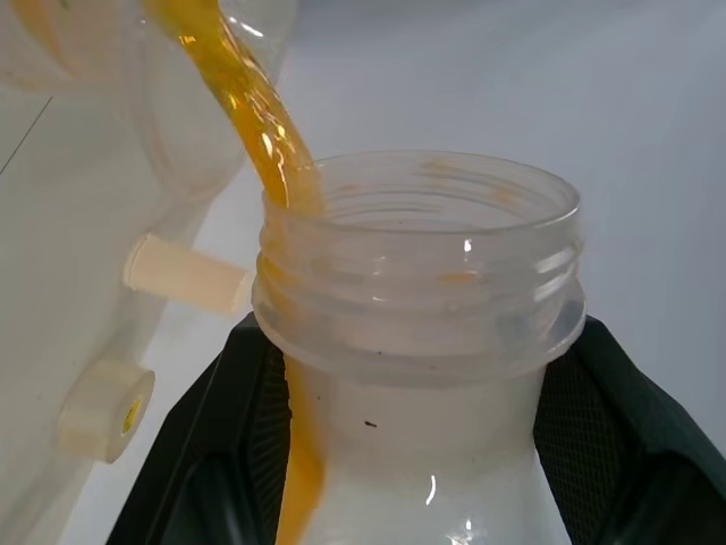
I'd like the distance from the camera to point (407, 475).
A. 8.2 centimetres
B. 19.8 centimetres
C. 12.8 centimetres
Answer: A. 8.2 centimetres
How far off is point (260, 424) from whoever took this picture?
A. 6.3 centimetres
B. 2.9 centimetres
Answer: A. 6.3 centimetres
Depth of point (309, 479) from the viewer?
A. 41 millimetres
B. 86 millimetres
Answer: B. 86 millimetres
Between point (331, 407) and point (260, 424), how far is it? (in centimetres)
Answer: 1.5 centimetres.
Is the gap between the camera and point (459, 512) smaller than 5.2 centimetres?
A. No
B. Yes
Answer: A. No
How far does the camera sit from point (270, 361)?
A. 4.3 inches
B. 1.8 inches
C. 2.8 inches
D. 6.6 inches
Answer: C. 2.8 inches
